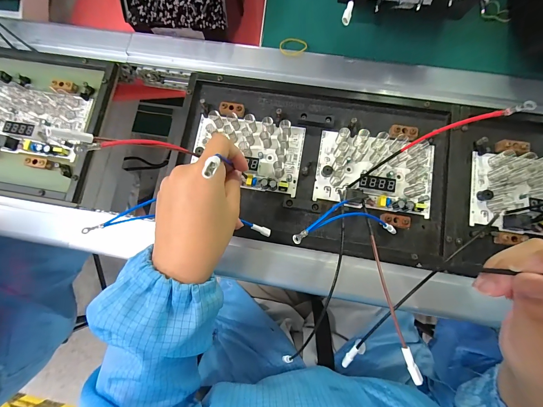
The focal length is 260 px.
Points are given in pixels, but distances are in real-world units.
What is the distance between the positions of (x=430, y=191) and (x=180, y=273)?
0.293 meters

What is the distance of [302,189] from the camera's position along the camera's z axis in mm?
325

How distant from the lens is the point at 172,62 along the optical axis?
363mm

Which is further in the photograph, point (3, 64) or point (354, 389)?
point (3, 64)

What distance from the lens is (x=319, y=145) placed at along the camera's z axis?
33.5 centimetres

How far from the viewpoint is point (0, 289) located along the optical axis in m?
0.502

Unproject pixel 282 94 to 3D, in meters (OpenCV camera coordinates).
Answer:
(0.014, -0.145, 0.350)

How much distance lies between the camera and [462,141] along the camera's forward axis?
321 millimetres

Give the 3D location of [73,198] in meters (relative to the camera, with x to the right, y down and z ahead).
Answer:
(-0.248, -0.006, 0.329)

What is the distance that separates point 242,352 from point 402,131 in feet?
1.278

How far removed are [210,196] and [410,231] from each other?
0.787 feet

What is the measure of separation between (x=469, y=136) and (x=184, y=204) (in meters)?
0.342

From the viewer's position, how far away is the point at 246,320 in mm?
451

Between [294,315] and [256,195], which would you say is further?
[294,315]

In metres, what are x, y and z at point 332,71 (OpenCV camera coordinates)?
(0.081, -0.176, 0.350)

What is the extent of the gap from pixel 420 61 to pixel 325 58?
0.129 meters

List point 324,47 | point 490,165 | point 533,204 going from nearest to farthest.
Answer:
point 533,204 < point 490,165 < point 324,47

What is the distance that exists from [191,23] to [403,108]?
12.41 inches

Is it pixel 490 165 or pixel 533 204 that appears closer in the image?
pixel 533 204

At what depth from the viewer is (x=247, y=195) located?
328mm

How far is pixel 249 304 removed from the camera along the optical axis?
468 mm

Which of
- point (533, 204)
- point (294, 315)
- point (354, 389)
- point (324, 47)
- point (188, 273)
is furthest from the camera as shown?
point (294, 315)

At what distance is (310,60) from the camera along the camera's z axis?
0.352 m
